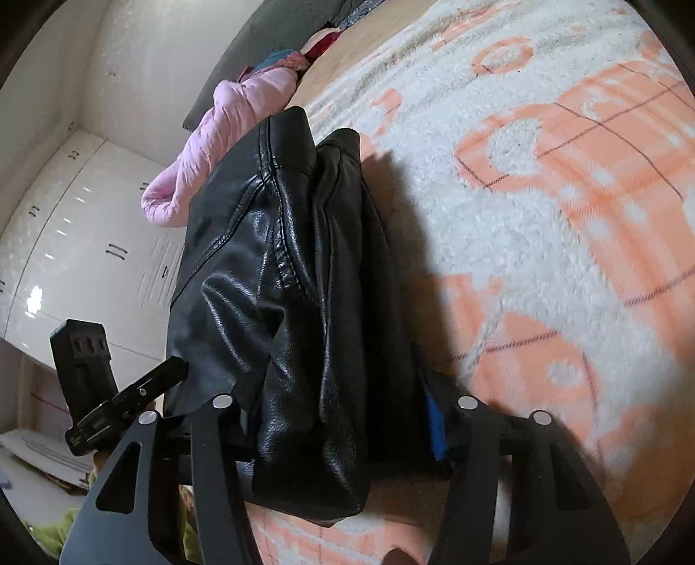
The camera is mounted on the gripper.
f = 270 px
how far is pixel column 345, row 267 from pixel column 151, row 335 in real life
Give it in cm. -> The real-world distance between pixel column 151, row 335 and pixel column 345, row 267 is approximately 240.3 cm.
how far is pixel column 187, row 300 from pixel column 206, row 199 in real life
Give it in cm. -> The real-world distance between pixel column 206, row 199 and pixel column 187, row 300 is approximately 8.3 cm.
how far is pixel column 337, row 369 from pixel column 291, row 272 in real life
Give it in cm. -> The real-world distance between pixel column 291, row 272 and pixel column 337, row 369 is approximately 4.8 cm.
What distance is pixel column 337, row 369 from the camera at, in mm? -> Pixel column 337, row 369 is at a depth of 95 mm.
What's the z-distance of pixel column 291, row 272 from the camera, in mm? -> In camera coordinates, pixel column 291, row 272 has a depth of 118 mm.
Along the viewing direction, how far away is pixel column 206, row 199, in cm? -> Relative to the camera, pixel column 206, row 199 sits at a depth of 18.9 cm.
